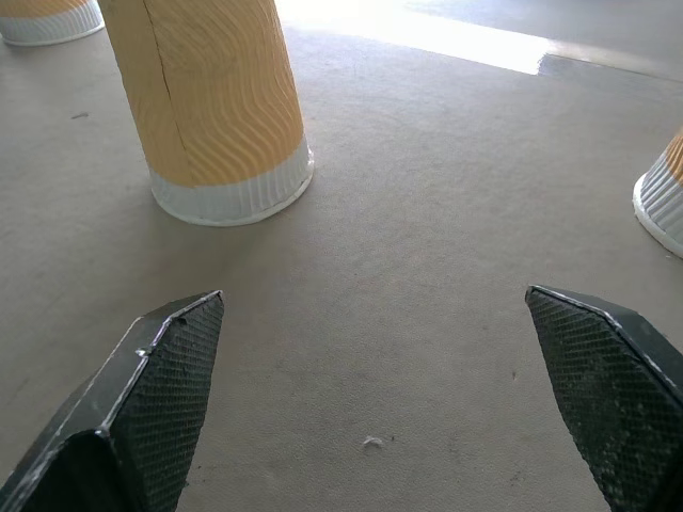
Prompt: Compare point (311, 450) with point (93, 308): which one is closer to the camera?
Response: point (311, 450)

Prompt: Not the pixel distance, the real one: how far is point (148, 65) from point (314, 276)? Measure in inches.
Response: 3.6 inches

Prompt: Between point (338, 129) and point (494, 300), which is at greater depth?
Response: point (338, 129)

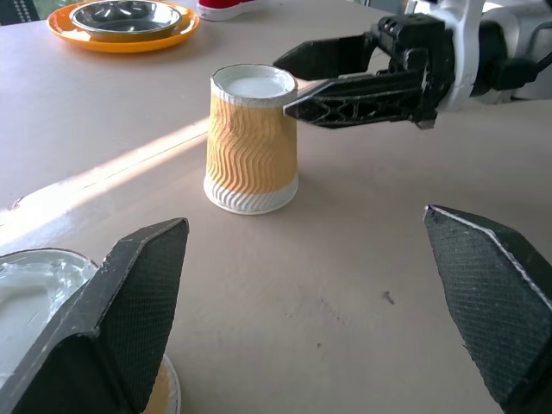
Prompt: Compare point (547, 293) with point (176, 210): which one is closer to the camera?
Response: point (547, 293)

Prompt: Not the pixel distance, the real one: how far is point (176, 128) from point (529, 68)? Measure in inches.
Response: 11.5 inches

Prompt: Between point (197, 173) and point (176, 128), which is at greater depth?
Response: point (176, 128)

